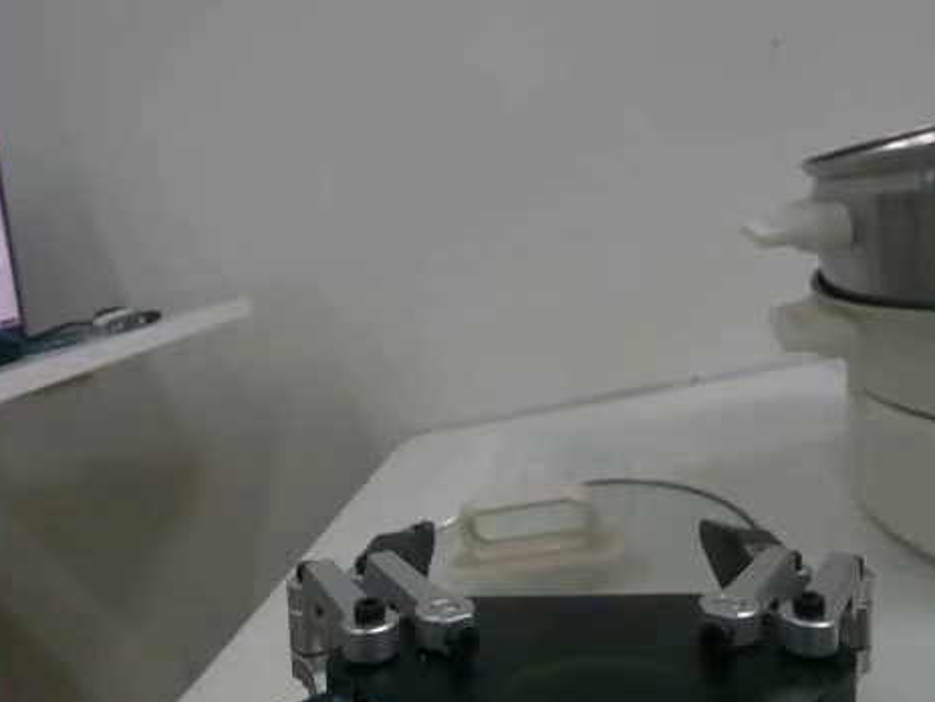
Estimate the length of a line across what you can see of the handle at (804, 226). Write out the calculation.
Actual size ≈ 5.4 cm
Edges: (755, 222), (853, 230)
Size in pixels = √((853 − 755)² + (230 − 222)²) = 98 px
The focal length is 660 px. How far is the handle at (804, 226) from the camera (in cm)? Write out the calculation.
Distance from the camera = focal length × actual size ÷ size in pixels = 660 × 5.4 ÷ 98 = 36.4 cm
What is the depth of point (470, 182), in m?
0.720
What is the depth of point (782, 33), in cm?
63.6
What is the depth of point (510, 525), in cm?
41.8
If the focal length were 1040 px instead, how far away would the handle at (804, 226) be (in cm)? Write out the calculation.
Distance from the camera = focal length × actual size ÷ size in pixels = 1040 × 5.4 ÷ 98 = 57.3 cm
